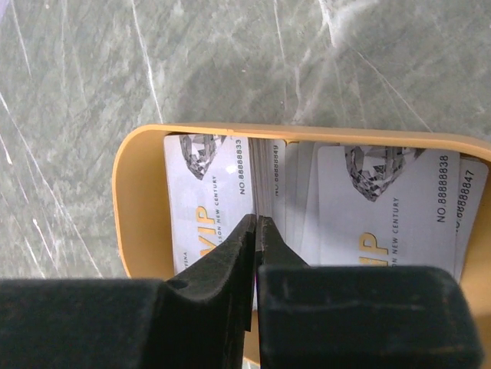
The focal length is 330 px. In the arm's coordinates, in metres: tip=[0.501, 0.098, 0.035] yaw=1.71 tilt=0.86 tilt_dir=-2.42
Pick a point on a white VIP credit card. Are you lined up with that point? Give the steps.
White VIP credit card: pixel (388, 186)
Going straight down, the gripper lands at: (288, 211)
Error right in the image ≈ 0.051 m
Error up in the image ≈ 0.021 m
Image right, in the arm's axes = (cos(yaw), sin(yaw)) = (cos(1.71), sin(1.71)) = (-0.139, 0.990)
Image up, in the arm's axes = (-sin(yaw), cos(yaw)) = (-0.990, -0.139)
Move = error right · image right + error up · image up = 0.051 · (-0.139, 0.990) + 0.021 · (-0.990, -0.139) = (-0.028, 0.048) m
New position = tip + move = (0.501, 0.098) + (-0.028, 0.048) = (0.473, 0.146) m
Length of the move = √((-0.028)² + 0.048²) = 0.056 m
Lined up (within 0.02 m)? 0.056 ≥ 0.02, so no
